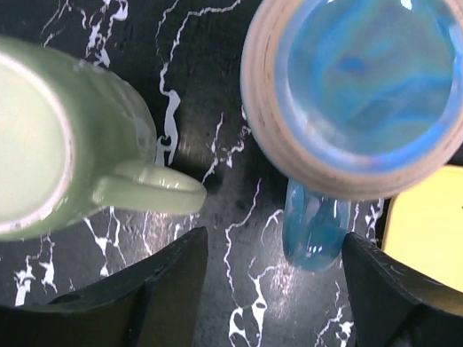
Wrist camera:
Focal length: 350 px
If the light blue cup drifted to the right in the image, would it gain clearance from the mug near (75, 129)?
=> yes
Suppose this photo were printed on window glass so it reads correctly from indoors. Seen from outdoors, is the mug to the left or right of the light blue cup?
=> right
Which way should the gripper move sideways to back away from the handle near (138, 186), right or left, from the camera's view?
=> right
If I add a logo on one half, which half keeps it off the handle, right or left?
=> right
